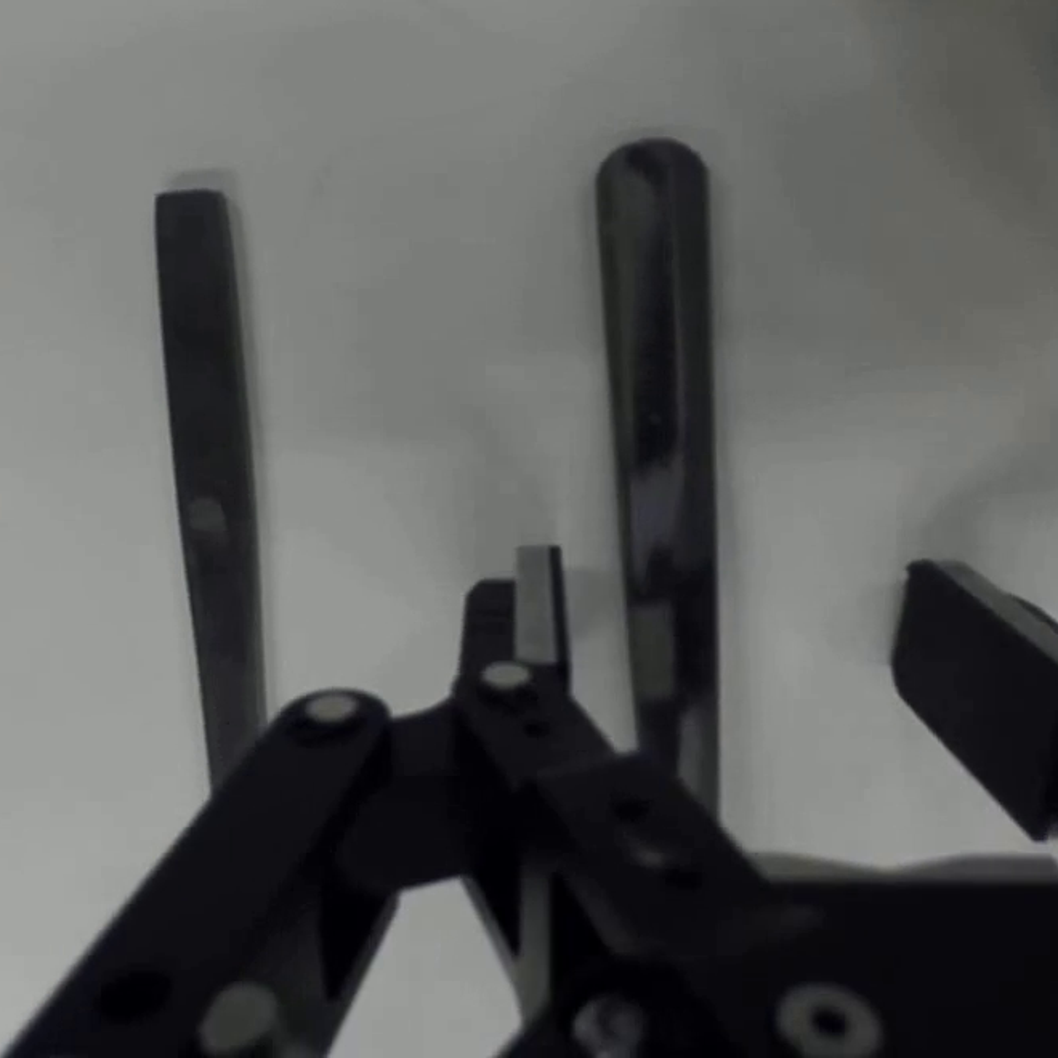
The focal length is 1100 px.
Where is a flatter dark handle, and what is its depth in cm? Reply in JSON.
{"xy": [654, 173], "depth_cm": 15.3}
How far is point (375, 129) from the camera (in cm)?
15.8
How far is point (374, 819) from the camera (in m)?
0.11
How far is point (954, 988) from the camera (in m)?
0.08
